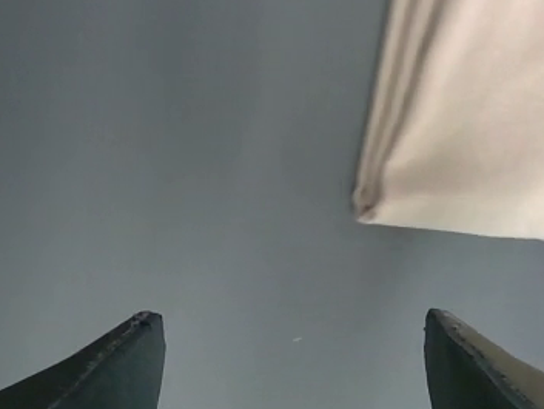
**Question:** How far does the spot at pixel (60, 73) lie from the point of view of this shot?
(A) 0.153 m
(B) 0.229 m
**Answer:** (B) 0.229 m

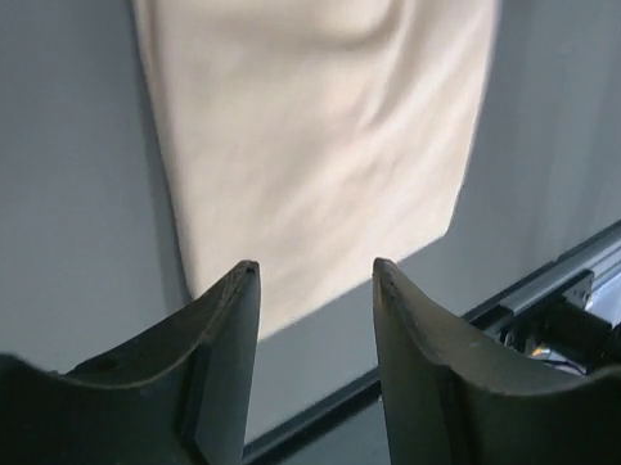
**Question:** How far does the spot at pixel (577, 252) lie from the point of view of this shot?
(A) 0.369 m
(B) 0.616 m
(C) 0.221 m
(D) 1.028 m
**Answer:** (B) 0.616 m

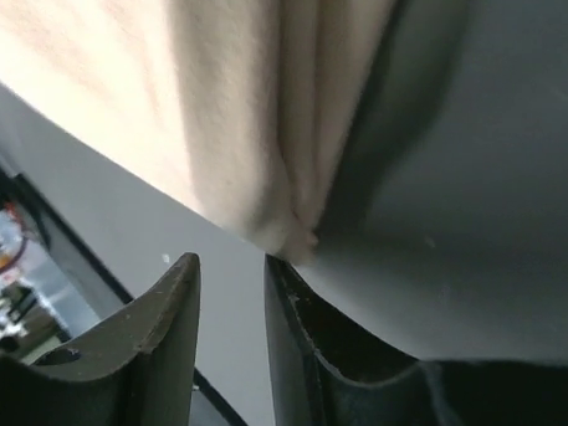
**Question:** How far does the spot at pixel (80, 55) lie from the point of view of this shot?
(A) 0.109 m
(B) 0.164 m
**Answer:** (A) 0.109 m

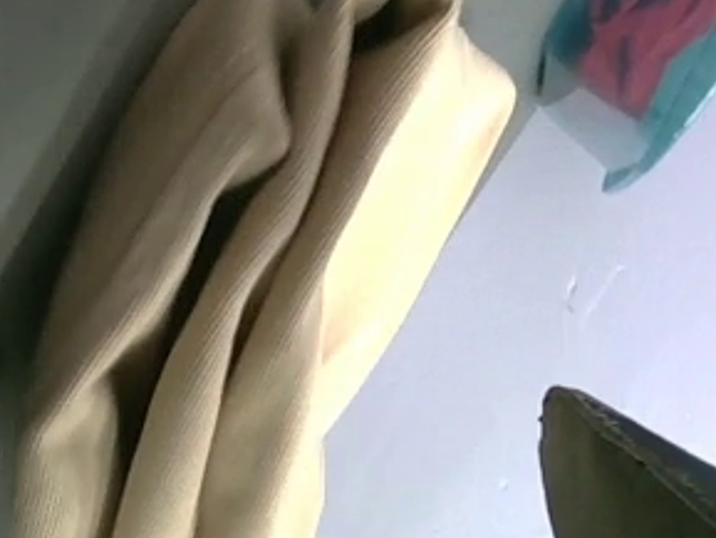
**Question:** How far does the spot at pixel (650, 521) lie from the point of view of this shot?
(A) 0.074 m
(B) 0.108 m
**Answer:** (B) 0.108 m

